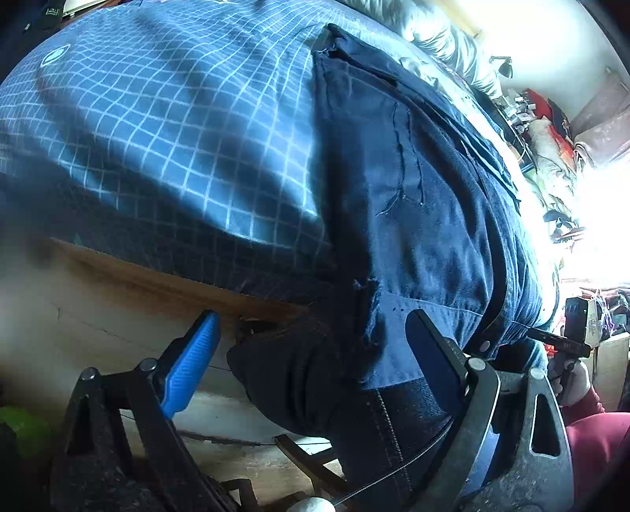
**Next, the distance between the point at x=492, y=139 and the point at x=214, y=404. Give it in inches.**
~52.0 in

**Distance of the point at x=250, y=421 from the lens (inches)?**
23.8 in, roughly.

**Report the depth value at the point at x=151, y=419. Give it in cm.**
About 4.5 cm.

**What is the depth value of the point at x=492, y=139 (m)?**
Approximately 0.653 m.

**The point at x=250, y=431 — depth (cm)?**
Somewhere near 59.3 cm.

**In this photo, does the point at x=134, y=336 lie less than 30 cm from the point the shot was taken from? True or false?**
False.

